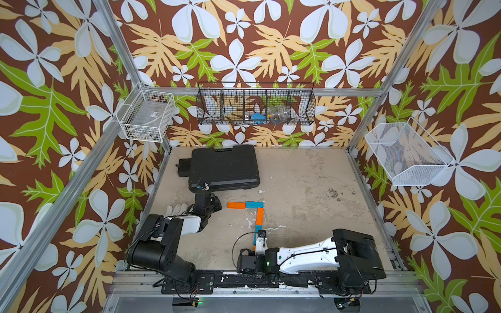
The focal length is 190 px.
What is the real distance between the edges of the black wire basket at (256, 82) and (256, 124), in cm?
21.4
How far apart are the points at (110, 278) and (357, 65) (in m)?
1.392
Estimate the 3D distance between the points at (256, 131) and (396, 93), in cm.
71.2
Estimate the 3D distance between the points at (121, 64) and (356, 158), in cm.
137.0
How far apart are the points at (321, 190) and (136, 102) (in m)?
1.014
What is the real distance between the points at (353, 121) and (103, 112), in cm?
123.5
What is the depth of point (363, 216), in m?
0.947
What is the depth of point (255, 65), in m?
0.868
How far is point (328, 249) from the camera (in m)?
0.465
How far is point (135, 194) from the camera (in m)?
0.917
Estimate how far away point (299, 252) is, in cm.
51.9
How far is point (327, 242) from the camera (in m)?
0.477
